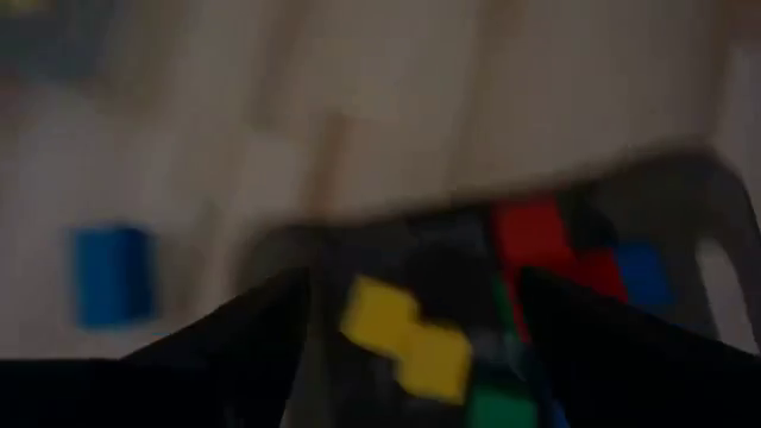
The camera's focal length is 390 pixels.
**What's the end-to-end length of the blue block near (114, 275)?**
58 millimetres.

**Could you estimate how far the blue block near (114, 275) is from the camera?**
219 millimetres.

